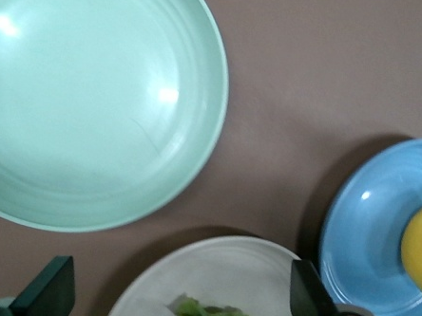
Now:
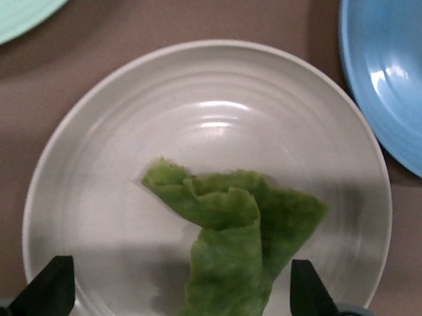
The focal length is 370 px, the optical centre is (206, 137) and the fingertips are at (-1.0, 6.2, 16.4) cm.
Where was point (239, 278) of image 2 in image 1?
out of view
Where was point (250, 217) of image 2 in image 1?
out of view
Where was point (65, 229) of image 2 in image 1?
out of view
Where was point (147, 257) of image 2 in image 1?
out of view
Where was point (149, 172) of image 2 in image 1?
[181, 305]
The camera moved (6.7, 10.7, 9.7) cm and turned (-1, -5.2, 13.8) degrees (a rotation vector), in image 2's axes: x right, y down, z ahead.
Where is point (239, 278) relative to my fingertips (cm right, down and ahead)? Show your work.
In image 1: out of view, so can't triangulate
Estimated depth ≈ 18.8 cm
Right of the camera = (x − centre x) × depth ÷ focal length = (239 − 206) × 18.8 ÷ 370 = 1.7 cm
Down from the camera = (y − centre y) × depth ÷ focal length = (278 − 137) × 18.8 ÷ 370 = 7.2 cm
From the fingertips = (right, down, depth) − fingertips = (1.7, 7.2, 18.8) − (-1.0, 6.2, 16.4) = (2.7, 1.0, 2.4) cm
Between the fingers? no
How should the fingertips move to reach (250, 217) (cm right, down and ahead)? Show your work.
In image 1: out of view, so can't triangulate
Estimated depth ≈ 17.8 cm
Right of the camera = (x − centre x) × depth ÷ focal length = (250 − 206) × 17.8 ÷ 370 = 2.1 cm
Down from the camera = (y − centre y) × depth ÷ focal length = (217 − 137) × 17.8 ÷ 370 = 3.8 cm
From the fingertips = (right, down, depth) − fingertips = (2.1, 3.8, 17.8) − (-1.0, 6.2, 16.4) = (3.1, -2.4, 1.4) cm
Between the fingers? no
